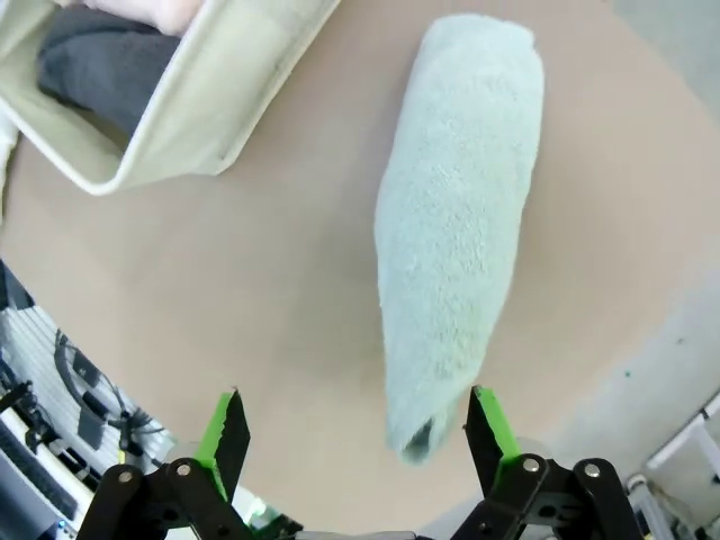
| farther item, the spot at (64, 275) vs the spot at (132, 25) | The spot at (64, 275) |
| est. distance the spot at (333, 147) to the spot at (294, 296) | 0.13 meters |
| the spot at (294, 296) depth | 0.34 meters |
| extra depth of the spot at (347, 505) over the spot at (329, 182) | 0.10 meters |
| the spot at (403, 64) distance from lens | 0.27 meters |
